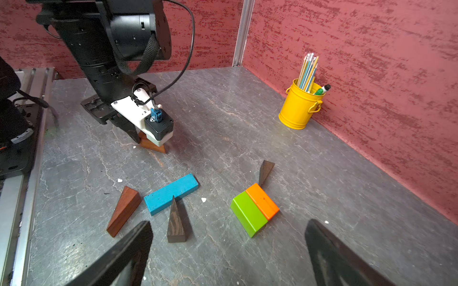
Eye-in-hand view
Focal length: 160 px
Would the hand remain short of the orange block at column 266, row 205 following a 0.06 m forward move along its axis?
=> yes
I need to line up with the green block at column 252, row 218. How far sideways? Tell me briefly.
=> It's 0.040 m right.
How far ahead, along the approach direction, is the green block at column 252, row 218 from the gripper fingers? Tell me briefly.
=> 0.119 m forward.
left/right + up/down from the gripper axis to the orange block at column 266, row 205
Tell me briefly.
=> You'd move 0.068 m right and 0.133 m down.
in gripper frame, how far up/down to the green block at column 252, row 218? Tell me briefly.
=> Shift 0.137 m down.
